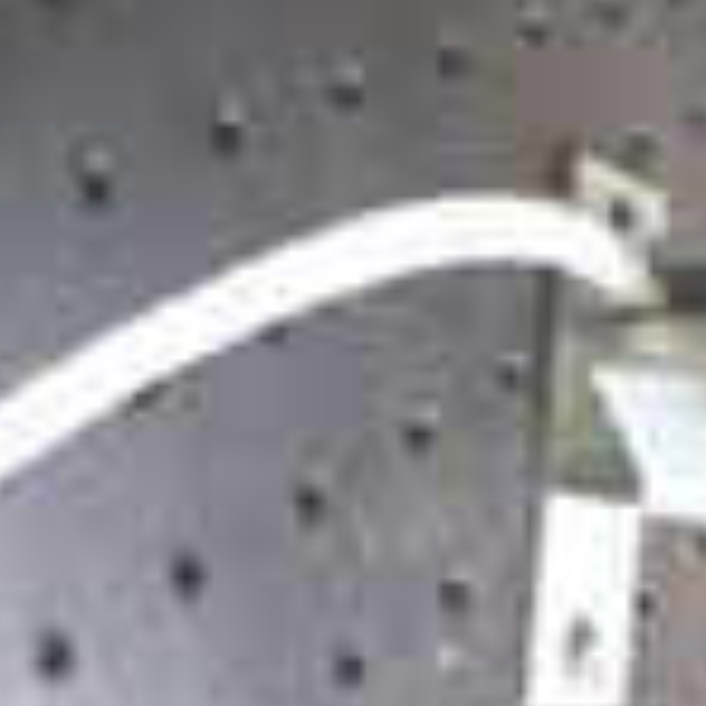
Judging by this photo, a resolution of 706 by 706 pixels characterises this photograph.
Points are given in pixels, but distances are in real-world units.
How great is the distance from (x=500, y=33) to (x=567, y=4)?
0.069ft

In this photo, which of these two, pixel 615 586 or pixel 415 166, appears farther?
pixel 615 586

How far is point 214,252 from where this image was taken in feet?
0.545

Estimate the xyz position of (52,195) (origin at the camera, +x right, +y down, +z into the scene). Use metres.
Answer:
(-0.047, -0.018, 0.152)

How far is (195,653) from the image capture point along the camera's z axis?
16.3cm

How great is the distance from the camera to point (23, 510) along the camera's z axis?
0.488ft

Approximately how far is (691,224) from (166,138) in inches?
5.19

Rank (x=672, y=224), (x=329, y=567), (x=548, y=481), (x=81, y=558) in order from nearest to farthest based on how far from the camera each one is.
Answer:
1. (x=81, y=558)
2. (x=329, y=567)
3. (x=548, y=481)
4. (x=672, y=224)

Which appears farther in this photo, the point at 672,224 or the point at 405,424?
the point at 672,224

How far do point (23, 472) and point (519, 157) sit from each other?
10.9 centimetres

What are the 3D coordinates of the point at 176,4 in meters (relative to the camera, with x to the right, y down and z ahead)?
(-0.030, -0.044, 0.163)

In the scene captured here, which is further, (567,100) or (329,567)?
(567,100)

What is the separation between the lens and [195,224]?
0.164 metres

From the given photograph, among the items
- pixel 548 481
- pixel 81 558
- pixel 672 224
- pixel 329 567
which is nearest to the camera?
pixel 81 558

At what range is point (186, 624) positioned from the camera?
0.162 meters

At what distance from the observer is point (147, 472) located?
160 millimetres

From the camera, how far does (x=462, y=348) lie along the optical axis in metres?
0.194

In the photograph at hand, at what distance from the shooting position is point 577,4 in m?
0.212

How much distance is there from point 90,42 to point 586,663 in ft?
0.435

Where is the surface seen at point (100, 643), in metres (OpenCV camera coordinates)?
(-0.041, 0.035, 0.155)

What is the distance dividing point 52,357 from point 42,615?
0.030 m

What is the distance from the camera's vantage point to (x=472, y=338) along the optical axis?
19.5 centimetres

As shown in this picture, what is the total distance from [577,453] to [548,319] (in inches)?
0.85
